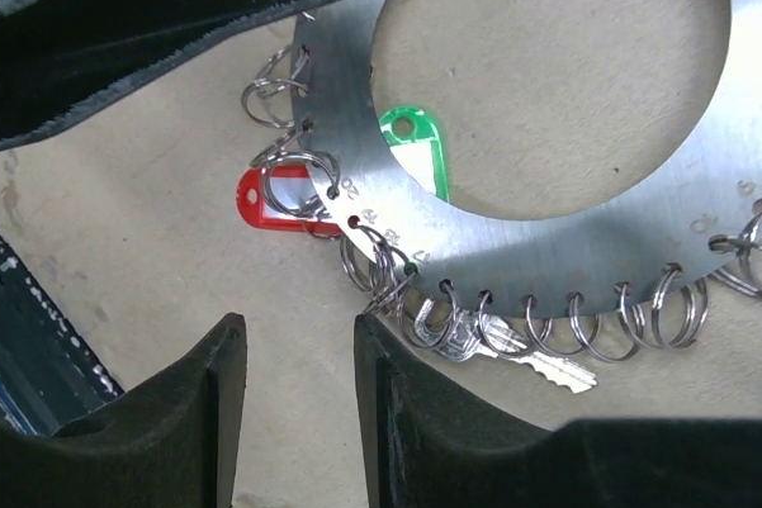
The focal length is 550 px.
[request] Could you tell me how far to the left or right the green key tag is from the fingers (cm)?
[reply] 3.3 centimeters to the right
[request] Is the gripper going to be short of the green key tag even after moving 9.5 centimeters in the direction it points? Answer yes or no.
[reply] no
